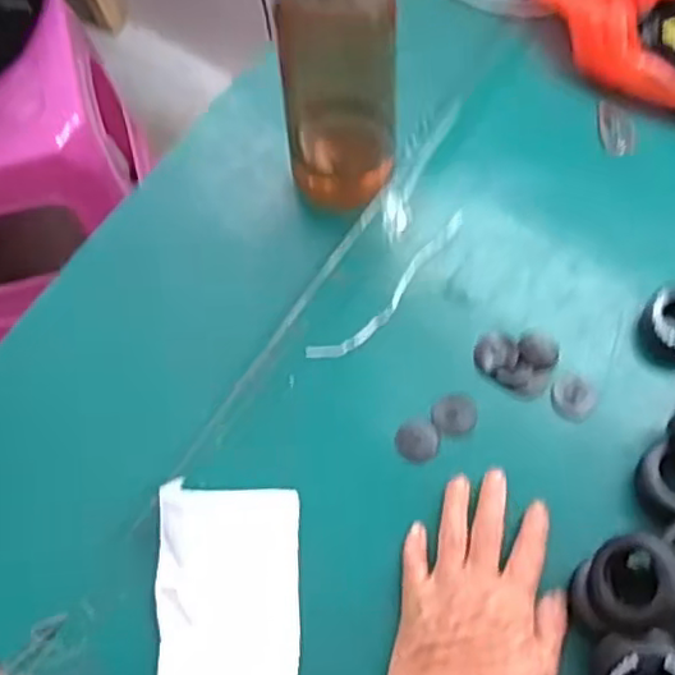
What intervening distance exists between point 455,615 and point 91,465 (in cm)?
24.8

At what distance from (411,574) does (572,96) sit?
15.73 inches

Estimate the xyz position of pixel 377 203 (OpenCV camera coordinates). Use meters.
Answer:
(0.031, -0.100, 0.588)

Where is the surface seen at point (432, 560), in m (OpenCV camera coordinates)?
(0.057, 0.134, 0.467)

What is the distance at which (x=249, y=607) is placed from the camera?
1.520 feet

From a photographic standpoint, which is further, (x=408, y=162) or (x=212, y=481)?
(x=408, y=162)

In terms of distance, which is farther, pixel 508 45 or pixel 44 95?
pixel 44 95

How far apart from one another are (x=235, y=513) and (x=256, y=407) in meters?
0.078

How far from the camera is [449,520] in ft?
1.543

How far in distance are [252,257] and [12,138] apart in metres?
0.527

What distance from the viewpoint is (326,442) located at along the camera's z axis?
0.512m

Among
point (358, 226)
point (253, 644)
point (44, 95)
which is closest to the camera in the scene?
point (253, 644)

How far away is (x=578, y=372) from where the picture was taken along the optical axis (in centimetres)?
52.1

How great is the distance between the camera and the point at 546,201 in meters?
0.588

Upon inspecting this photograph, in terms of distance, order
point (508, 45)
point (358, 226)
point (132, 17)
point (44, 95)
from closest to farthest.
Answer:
point (358, 226), point (508, 45), point (44, 95), point (132, 17)

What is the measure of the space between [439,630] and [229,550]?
132mm

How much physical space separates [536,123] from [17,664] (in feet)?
1.720

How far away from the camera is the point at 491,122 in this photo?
2.057 feet

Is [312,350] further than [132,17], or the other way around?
[132,17]

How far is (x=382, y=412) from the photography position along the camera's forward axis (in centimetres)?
51.4

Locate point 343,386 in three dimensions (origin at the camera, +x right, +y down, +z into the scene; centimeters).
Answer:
(0.4, 3.3, 52.5)

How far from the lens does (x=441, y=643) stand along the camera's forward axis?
428 millimetres

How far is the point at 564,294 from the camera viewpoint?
1.805ft
